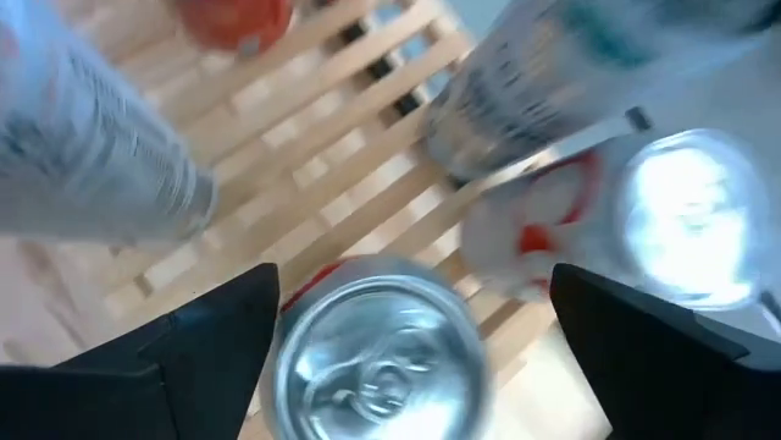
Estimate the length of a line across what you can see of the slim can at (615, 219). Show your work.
Real size ~ 12.2 cm
Edge pixels: (465, 219), (769, 219)
Size in pixels = 769 - 465 = 304 px
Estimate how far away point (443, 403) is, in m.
0.101
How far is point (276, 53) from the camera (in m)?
0.224
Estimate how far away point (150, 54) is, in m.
0.212
